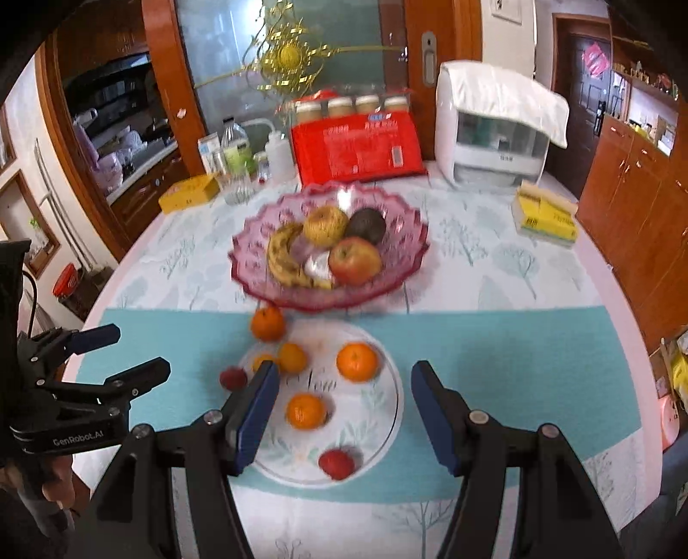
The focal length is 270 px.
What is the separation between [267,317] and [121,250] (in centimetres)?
131.5

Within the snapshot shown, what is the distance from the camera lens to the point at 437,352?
297 mm

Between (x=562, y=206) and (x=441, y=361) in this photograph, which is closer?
(x=441, y=361)

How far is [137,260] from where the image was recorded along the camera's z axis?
493 mm

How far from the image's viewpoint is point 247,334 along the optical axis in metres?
0.339

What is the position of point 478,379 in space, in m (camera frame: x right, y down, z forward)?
(0.156, 0.098, 0.268)

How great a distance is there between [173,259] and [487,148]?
0.703 meters

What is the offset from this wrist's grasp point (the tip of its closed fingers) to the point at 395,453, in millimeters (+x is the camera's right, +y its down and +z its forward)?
(50, 124, 101)

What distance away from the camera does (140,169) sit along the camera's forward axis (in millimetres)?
1099

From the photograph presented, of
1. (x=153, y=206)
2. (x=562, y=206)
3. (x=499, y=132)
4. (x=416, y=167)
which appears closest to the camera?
(x=562, y=206)

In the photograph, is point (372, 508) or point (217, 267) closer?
point (372, 508)

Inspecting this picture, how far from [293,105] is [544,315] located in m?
0.618

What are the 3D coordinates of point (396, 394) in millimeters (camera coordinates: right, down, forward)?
(56, 109, 272)

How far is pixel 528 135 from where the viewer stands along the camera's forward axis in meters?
0.387

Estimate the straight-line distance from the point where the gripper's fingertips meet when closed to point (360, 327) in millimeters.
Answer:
204

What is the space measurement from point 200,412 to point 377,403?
219 mm

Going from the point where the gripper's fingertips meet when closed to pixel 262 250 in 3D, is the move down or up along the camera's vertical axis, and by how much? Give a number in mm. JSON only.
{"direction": "up", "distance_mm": 107}

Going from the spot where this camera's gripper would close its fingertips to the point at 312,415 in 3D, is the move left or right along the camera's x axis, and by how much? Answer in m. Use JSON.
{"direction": "left", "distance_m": 0.033}

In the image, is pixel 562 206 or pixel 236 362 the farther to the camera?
pixel 562 206

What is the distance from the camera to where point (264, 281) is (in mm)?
344

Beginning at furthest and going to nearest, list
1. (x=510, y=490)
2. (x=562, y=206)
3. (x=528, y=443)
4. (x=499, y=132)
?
(x=499, y=132), (x=562, y=206), (x=510, y=490), (x=528, y=443)

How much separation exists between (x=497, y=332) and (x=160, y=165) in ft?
6.398

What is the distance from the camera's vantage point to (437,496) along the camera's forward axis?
19.4 centimetres

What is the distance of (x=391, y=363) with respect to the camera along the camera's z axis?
29.6 cm

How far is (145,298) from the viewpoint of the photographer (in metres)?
0.406

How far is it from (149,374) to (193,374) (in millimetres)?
196

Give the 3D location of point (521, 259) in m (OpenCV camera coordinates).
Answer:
(0.307, -0.063, 0.379)
